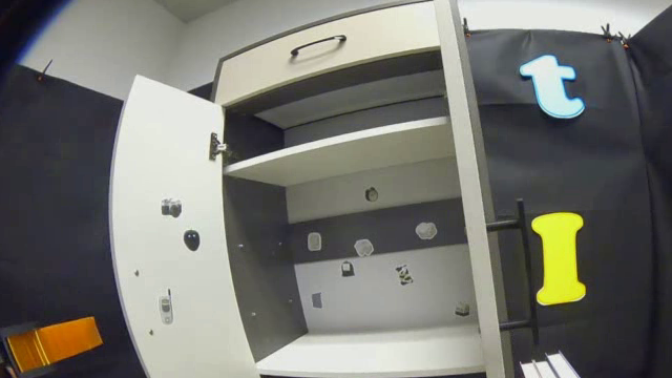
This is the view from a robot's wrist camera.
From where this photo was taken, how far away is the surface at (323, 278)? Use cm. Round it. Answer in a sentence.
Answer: In this image, the depth of the surface at (323, 278) is roughly 84 centimeters.
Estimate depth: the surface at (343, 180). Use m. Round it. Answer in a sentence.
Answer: From the viewpoint of this photo, the surface at (343, 180) is 0.85 meters away.
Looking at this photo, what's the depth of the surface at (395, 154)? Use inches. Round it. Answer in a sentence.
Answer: The surface at (395, 154) is at a depth of 28 inches.
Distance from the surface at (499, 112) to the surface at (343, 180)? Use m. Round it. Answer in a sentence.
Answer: The surface at (343, 180) and the surface at (499, 112) sit about 0.49 meters from each other.
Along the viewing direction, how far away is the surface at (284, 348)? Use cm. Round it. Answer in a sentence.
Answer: The surface at (284, 348) has a depth from the camera of 71 centimeters.
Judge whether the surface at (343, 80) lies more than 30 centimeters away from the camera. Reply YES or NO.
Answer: YES
